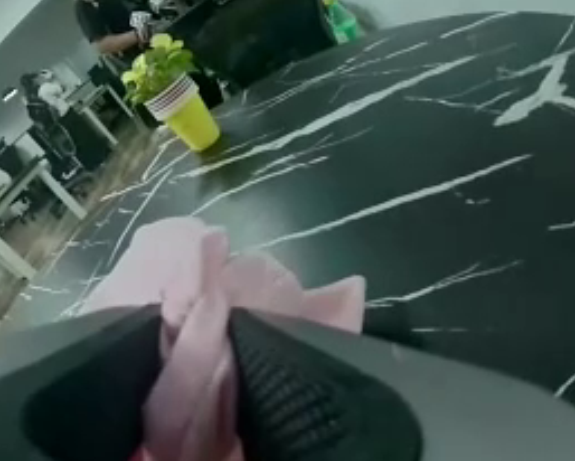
Question: Where along the depth axis is the surface at (347, 222), counting from the camera? A rough figure will do. Answer in a sentence.
Answer: Looking through the camera, the surface at (347, 222) is about 9 inches away.

Question: From the camera, how far is the surface at (5, 198)? A rough figure will do. Answer in a sentence.
Answer: The estimated depth of the surface at (5, 198) from the camera is 63 inches.

Question: Find the distance between the surface at (296, 126) and the camera. A rough figure will do. Answer in a sentence.
Answer: The camera's distance to the surface at (296, 126) comes out to 14 inches.

Question: Does the surface at (305, 130) or the surface at (390, 16) sit farther from the camera? Answer in a sentence.
Answer: Looking at the surface at (305, 130) and the surface at (390, 16), the one further back is the surface at (390, 16).

Question: what depth is the surface at (430, 21) at
A rough figure will do. Answer in a sentence.
Answer: The camera is separated from the surface at (430, 21) by 14 inches.

Question: Give the depth of the surface at (376, 104) relative to the camera. A rough figure will do. Answer in a sentence.
Answer: The surface at (376, 104) sits 12 inches from the camera.

Question: how far is the surface at (430, 21) from the surface at (5, 198) in real life
A rough figure will do. Answer in a sentence.
Answer: The segment joining the surface at (5, 198) and the surface at (430, 21) has a length of 88 inches.

